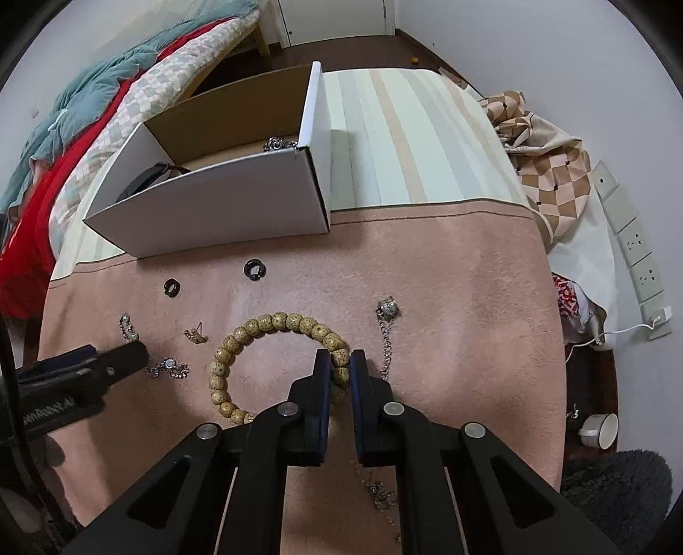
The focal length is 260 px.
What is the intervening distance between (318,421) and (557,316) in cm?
16.3

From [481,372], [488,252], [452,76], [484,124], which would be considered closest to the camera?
[481,372]

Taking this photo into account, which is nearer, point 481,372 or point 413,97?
point 481,372

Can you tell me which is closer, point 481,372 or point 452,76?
point 481,372

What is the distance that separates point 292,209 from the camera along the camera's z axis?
140 millimetres

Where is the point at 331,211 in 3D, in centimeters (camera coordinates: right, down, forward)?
(-0.5, -5.3, 17.1)

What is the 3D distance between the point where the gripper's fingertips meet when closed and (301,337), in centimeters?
2.9

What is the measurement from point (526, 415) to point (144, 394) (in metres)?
0.25

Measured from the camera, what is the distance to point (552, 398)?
11.1cm

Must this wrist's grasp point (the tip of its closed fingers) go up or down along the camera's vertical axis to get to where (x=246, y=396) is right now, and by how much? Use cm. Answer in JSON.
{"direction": "down", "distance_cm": 2.4}

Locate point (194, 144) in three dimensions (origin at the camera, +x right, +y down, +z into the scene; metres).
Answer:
(-0.142, -0.143, 0.200)

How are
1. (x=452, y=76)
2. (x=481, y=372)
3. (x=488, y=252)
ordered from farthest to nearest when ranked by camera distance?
(x=452, y=76)
(x=488, y=252)
(x=481, y=372)

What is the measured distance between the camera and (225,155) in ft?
0.69

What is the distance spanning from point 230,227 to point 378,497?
180 mm

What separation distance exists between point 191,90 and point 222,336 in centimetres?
87.4

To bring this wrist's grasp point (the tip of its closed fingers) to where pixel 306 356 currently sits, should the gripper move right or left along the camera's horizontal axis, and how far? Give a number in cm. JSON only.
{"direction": "left", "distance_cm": 1.9}

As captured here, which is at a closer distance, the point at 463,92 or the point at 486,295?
the point at 486,295

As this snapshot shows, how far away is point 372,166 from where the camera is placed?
0.597 ft

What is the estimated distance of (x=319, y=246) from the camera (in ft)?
0.53

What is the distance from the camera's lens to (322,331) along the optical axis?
137mm

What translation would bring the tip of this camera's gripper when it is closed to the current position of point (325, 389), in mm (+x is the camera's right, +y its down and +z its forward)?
(-6, -2, -41)

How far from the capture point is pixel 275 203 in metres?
0.13

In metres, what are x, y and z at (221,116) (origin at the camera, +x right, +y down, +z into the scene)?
(-0.104, -0.153, 0.178)

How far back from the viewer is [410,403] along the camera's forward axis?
0.406 feet

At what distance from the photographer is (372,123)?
0.20 m

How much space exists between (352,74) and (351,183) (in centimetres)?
20.4

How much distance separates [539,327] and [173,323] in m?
0.24
